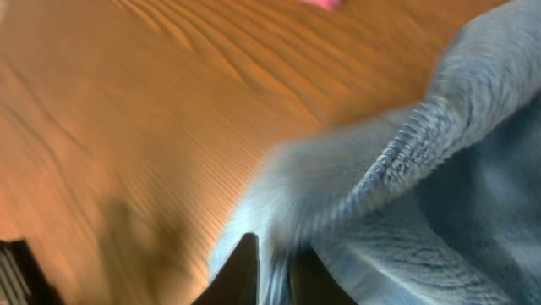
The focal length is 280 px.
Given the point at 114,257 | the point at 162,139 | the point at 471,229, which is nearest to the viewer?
the point at 471,229

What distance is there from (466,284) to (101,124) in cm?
38.7

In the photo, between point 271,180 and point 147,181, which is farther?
point 147,181

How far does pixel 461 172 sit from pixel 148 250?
0.29 metres

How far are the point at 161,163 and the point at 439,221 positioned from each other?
25.1cm

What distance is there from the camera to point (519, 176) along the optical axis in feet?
0.51

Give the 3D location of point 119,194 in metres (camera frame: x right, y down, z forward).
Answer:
(-0.173, 0.050, 0.317)

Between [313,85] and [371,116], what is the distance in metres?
0.05

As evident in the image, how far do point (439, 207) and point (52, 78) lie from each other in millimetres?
500

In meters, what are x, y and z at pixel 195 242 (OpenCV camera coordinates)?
(-0.069, 0.087, 0.263)

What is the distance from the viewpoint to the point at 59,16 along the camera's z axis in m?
0.40

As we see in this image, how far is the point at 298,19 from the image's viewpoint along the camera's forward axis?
0.743 feet

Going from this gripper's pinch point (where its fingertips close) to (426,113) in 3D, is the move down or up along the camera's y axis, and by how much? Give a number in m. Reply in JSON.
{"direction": "up", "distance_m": 0.059}

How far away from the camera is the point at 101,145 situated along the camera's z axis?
33.8 cm

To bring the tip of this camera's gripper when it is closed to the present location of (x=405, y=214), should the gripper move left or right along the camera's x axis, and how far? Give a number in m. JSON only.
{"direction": "right", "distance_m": 0.091}

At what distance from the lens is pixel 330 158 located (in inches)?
8.12

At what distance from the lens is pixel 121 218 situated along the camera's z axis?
1.029ft

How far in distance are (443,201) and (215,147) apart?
18.5 centimetres

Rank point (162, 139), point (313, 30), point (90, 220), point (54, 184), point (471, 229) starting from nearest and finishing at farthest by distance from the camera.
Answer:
point (471, 229) → point (313, 30) → point (162, 139) → point (90, 220) → point (54, 184)

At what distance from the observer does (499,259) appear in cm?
15.9

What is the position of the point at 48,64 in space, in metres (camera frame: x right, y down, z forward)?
(-0.328, -0.129, 0.406)

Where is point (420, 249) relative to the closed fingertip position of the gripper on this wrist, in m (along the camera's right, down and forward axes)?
(0.098, 0.028, 0.079)

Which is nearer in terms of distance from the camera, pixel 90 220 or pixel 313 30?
pixel 313 30

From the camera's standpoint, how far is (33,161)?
0.41 m

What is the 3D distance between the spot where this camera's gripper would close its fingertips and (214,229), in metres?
0.17

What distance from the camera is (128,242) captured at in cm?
30.6
